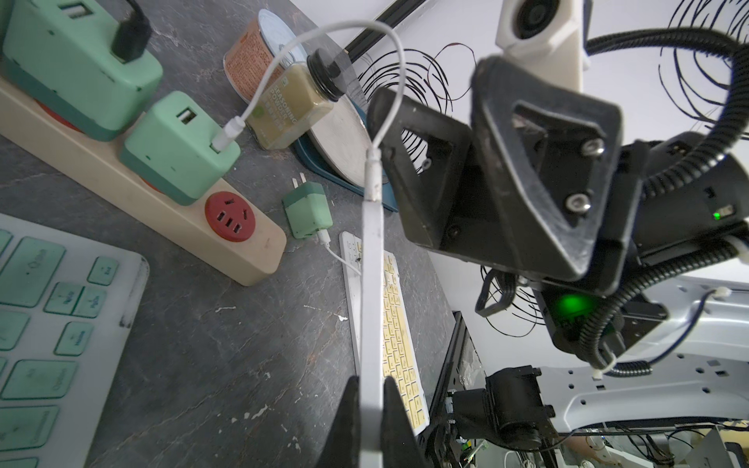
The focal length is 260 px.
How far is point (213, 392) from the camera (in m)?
0.167
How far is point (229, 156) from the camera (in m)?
0.147
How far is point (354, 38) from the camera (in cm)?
69.3
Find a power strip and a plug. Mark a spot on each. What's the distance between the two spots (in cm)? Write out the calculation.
Power strip: at (84, 158), depth ≈ 13.7 cm
Plug: at (167, 153), depth ≈ 13.5 cm
Offset in the image plane ≈ 4.6 cm
Depth offset = 13.7 - 13.5 = 0.2 cm
Distance = sqrt(offset in the image plane^2 + depth offset^2) = sqrt(4.6^2 + 0.2^2) = 4.6 cm
